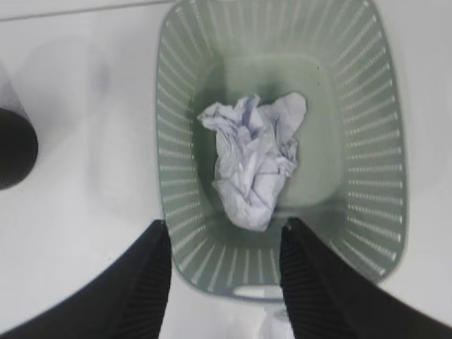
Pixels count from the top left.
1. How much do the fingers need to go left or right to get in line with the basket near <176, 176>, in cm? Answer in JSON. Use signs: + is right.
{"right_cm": -3.3}
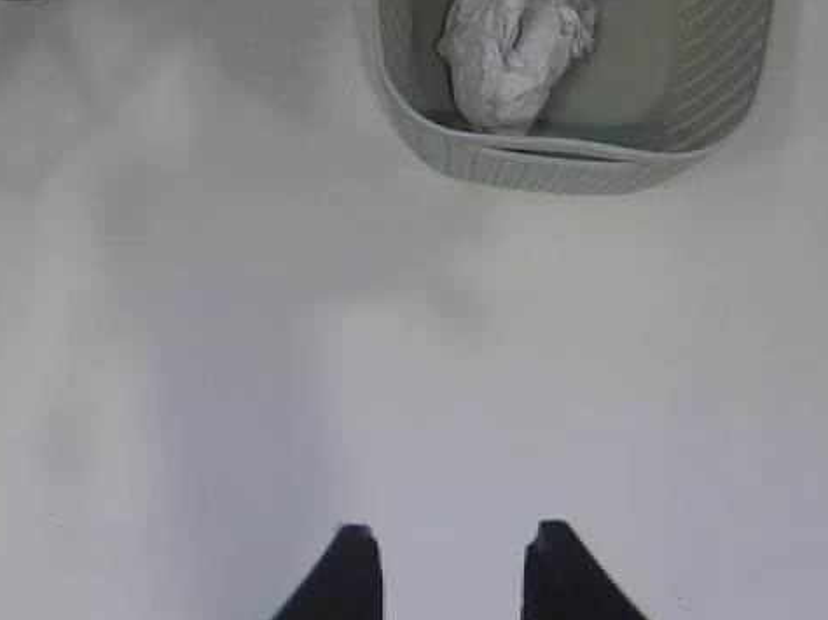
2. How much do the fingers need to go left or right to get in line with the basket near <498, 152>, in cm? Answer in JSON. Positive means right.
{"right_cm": 2.4}
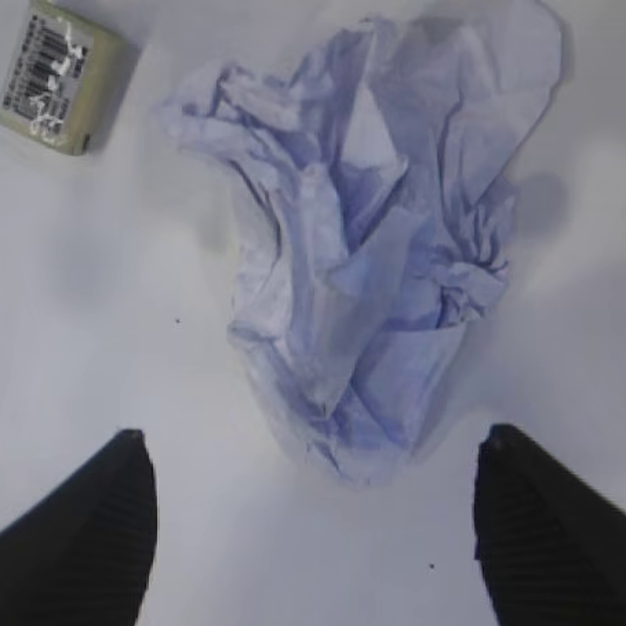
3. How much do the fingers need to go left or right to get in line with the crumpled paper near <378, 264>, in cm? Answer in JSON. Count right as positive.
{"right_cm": 1.4}
